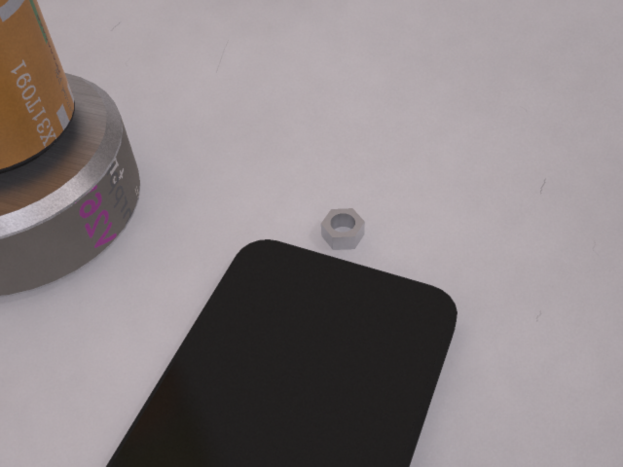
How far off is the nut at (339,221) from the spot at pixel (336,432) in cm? ~8.0 cm.
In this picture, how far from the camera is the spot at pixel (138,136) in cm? ~28.0 cm.
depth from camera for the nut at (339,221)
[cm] ~24.1 cm.
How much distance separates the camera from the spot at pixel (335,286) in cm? ~21.6 cm.
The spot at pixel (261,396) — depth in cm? ~19.3 cm.
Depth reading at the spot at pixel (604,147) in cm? ~26.3 cm.
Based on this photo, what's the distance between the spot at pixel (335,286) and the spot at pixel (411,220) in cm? ~4.4 cm.
